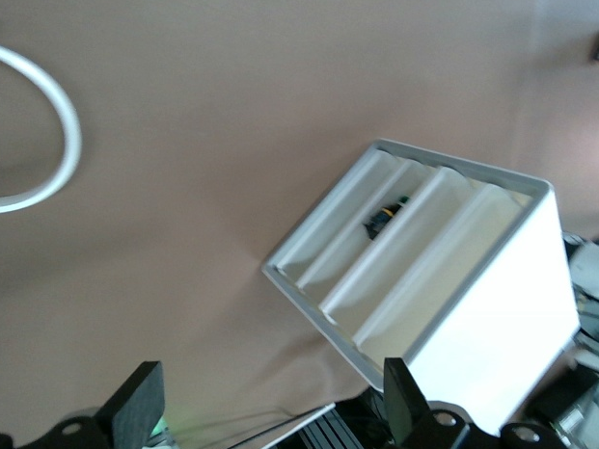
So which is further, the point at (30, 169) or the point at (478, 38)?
point at (478, 38)
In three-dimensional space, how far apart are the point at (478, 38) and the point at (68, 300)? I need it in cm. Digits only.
74.9
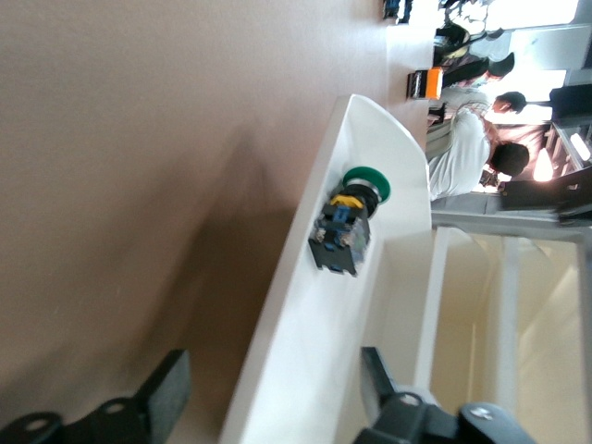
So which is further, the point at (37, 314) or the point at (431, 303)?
point at (431, 303)
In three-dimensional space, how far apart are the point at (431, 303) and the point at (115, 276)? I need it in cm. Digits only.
28.0
